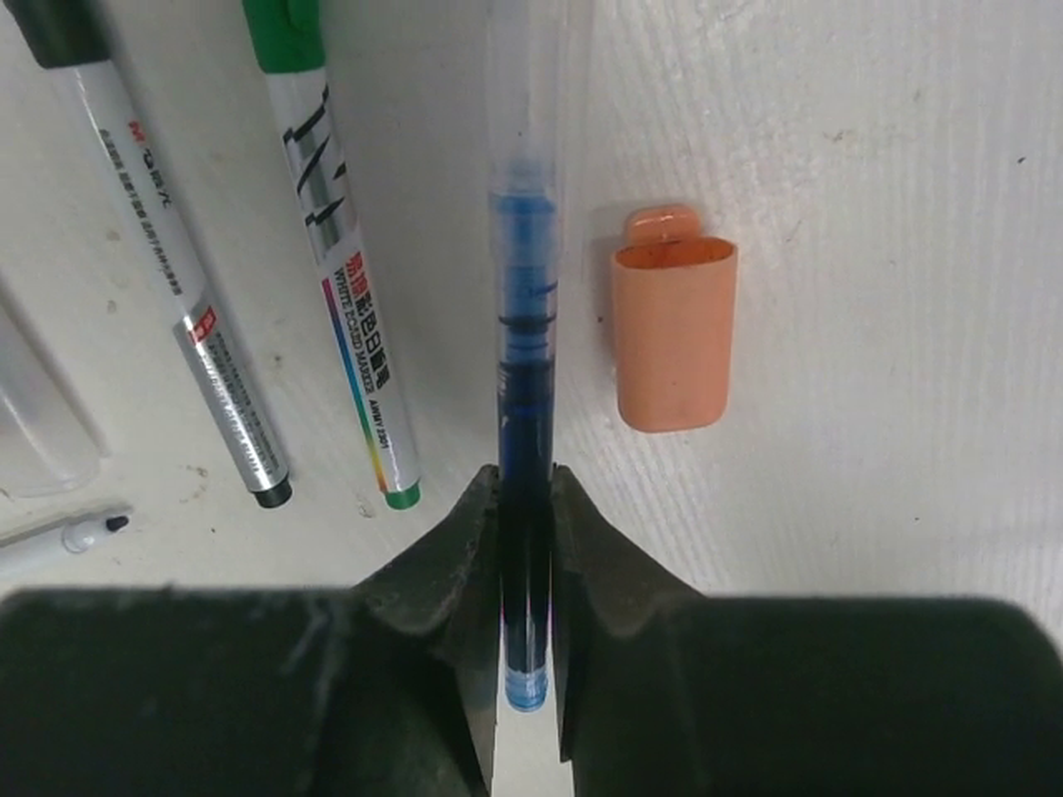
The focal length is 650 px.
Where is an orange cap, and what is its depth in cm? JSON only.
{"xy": [673, 274], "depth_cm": 11.8}
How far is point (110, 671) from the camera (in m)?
0.032
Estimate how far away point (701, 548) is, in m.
0.186
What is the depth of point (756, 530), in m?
0.182
